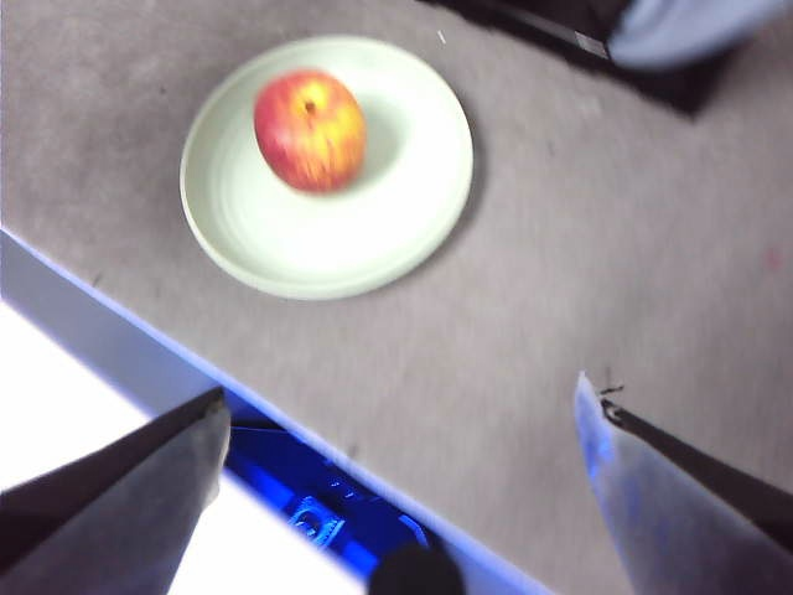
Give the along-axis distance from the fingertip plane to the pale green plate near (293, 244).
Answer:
10 inches
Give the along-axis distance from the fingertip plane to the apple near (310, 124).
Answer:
9 inches
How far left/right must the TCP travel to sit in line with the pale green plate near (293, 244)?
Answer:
3 inches to the left
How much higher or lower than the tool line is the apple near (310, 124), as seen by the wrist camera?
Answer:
2 inches up
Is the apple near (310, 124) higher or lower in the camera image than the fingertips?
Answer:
higher
